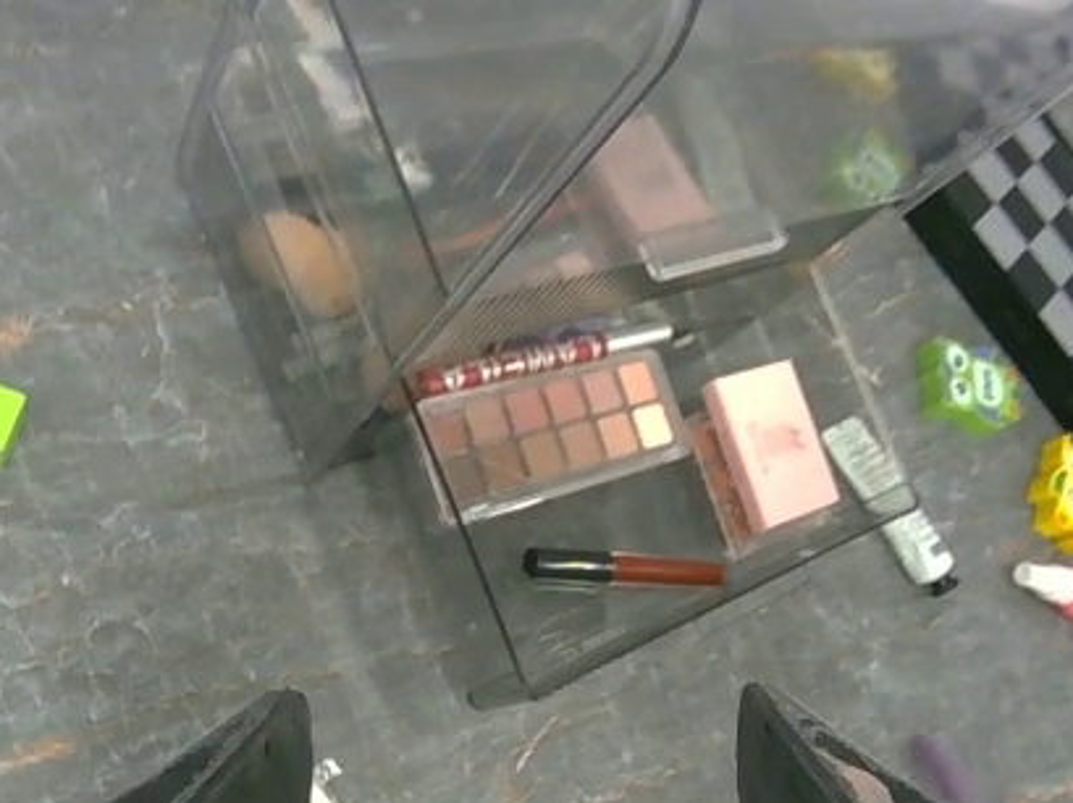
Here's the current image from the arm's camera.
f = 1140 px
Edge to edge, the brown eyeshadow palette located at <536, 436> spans 0.053 m.
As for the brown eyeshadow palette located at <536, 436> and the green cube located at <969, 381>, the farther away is the green cube.
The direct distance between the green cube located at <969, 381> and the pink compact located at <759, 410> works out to 0.245 m.
